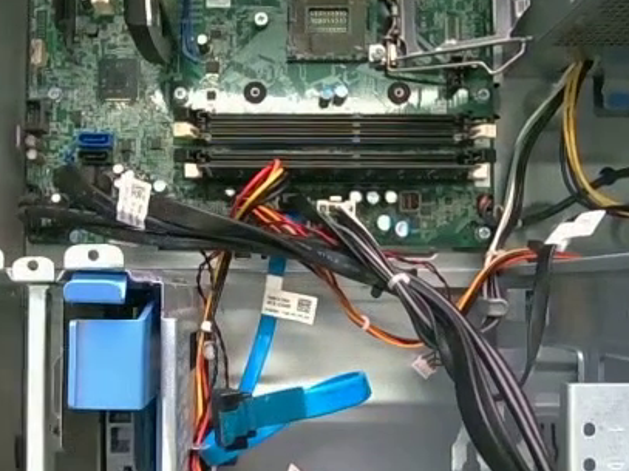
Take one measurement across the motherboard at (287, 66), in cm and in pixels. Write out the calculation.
Physical size ≈ 24.3 cm
Opposite edges: (29, 53), (495, 78)
Apparent size = √((495 − 29)² + (78 − 53)²) = 467 px
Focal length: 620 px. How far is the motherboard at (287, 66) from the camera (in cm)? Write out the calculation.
Depth = focal length × physical size / apparent size = 620 × 24.3 / 467 = 32.3 cm
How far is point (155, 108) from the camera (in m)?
0.321
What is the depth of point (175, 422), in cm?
19.0
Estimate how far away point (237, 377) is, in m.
0.326
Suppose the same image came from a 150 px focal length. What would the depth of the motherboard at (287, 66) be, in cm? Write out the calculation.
Depth = focal length × physical size / apparent size = 150 × 24.3 / 467 = 7.8 cm
